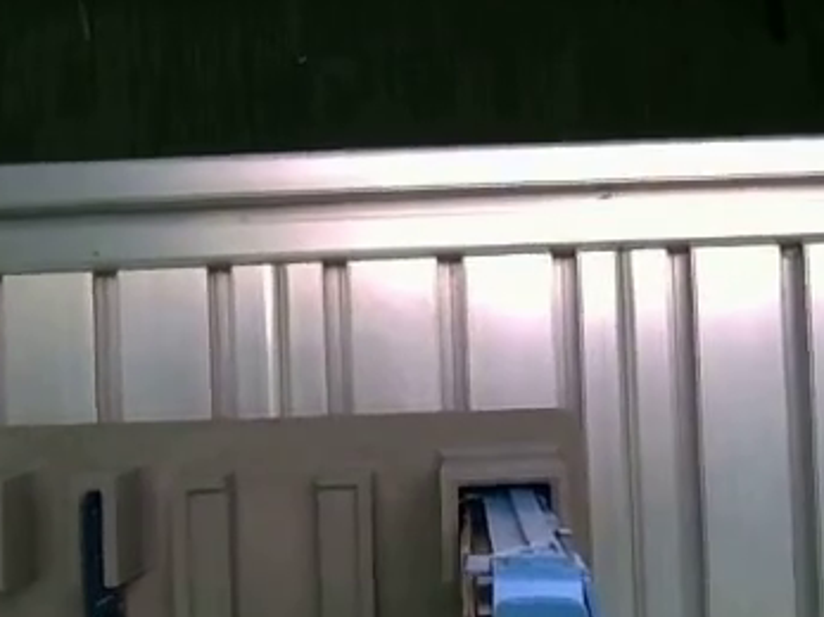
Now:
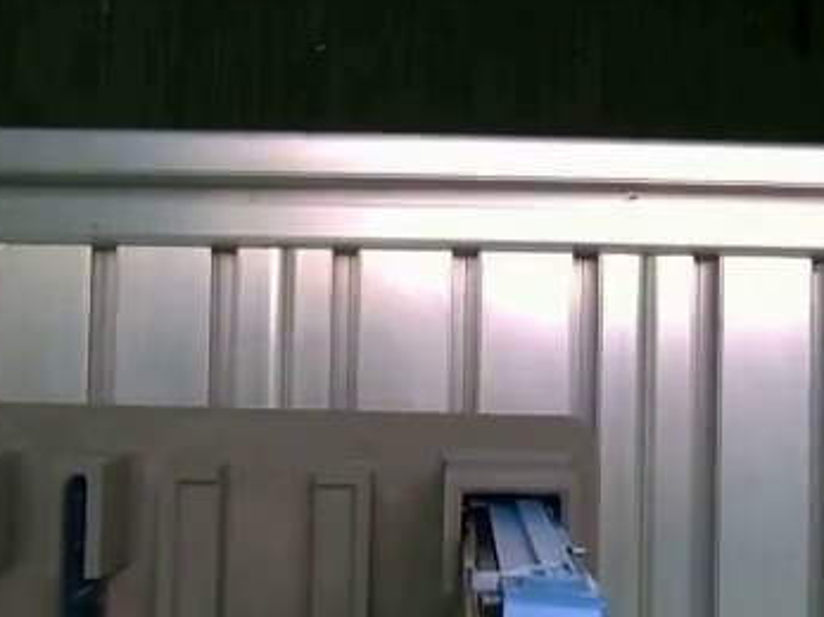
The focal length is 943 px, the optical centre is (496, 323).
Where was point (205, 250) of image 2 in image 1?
[201, 270]
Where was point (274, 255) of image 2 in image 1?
[267, 271]
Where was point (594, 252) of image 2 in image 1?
[572, 251]
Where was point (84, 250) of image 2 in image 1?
[85, 276]
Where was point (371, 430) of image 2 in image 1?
[369, 433]
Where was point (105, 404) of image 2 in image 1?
[114, 422]
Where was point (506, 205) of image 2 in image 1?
[486, 211]
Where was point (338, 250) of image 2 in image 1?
[327, 263]
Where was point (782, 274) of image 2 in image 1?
[751, 261]
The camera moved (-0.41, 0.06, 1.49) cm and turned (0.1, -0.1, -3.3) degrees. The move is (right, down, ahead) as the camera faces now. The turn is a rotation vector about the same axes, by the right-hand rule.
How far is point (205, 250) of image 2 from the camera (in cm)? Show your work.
In image 1: (201, 270)
Lens distortion: small
Without the rotation = (201, 270) rotated by (-0.1, 0.1, 3.3) degrees = (206, 255)
Shift in y = 255 − 250 = 5 px, too small to triangulate
Estimated depth ≈ 30.7 cm
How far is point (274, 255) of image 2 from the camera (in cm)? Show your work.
In image 1: (267, 271)
Lens distortion: small
Without the rotation = (267, 271) rotated by (-0.1, 0.1, 3.3) degrees = (272, 260)
Shift in y = 260 − 255 = 5 px, too small to triangulate
Estimated depth ≈ 30.8 cm
